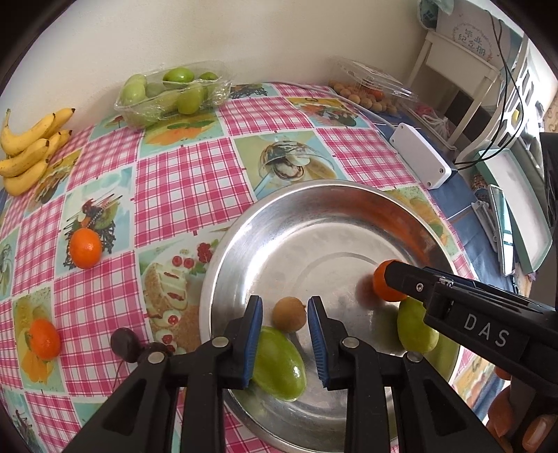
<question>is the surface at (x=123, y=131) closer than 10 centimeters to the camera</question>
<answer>No</answer>
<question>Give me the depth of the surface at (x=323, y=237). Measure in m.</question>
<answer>0.193 meters</answer>
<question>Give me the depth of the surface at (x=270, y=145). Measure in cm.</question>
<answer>24.3 centimeters</answer>
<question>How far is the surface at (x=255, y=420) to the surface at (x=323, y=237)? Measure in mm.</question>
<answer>158 millimeters</answer>
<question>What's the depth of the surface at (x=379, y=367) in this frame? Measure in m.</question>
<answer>0.061 meters</answer>
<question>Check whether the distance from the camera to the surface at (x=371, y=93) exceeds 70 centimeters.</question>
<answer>No</answer>
